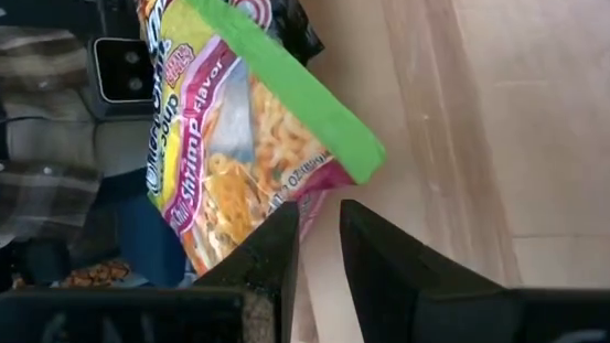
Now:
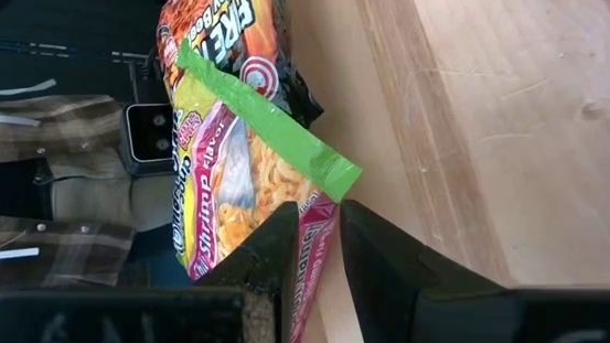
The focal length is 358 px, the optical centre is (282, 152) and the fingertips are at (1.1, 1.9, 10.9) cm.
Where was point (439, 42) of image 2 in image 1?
out of view
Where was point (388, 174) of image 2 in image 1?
[387, 122]
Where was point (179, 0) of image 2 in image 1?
out of view
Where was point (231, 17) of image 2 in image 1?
out of view
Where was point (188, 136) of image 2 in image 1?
[176, 72]
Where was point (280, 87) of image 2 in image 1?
[274, 21]
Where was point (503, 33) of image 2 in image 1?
out of view
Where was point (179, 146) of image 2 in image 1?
[164, 81]
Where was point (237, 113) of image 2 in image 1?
[239, 53]
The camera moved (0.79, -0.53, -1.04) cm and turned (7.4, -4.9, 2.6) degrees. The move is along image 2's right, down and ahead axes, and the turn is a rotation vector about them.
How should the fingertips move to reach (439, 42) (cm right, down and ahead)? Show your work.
Same point in image 1: out of view, so can't triangulate
Estimated depth ≈ 11.8 cm
Right of the camera = (x - centre x) * depth / focal length = (439 - 282) * 11.8 / 358 = 5.2 cm
Down from the camera = (y - centre y) * depth / focal length = (42 - 152) * 11.8 / 358 = -3.6 cm
Offset = (right, down, depth) - fingertips = (5.2, -3.6, 11.8) - (1.1, 1.9, 10.9) = (4.1, -5.5, 0.9) cm
Between the fingers? no
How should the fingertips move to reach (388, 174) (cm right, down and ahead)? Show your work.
Same point in image 1: (387, 122)
Lens distortion: small
With the camera's turn undone = (387, 122) rotated by (-7.4, 4.9, -2.6) degrees = (420, 163)
Parallax in x = 420 - 388 = 32 px
Pixels from centre = 420 - 282 = 138 px
Depth = (focal length * move right - pixels from centre * move ahead) / parallax = (358 * 0.79 - 138 * (-1.04)) / 32 = (282.82 - (-143.52)) / 32 = 426.34 / 32 = 13.3 cm
Right of the camera = (x - centre x) * depth / focal length = (388 - 282) * 13.3 / 358 = 3.9 cm
Down from the camera = (y - centre y) * depth / focal length = (174 - 152) * 13.3 / 358 = 0.8 cm
Offset = (right, down, depth) - fingertips = (3.9, 0.8, 13.3) - (1.1, 1.9, 10.9) = (2.8, -1.1, 2.4) cm
Between the fingers? no
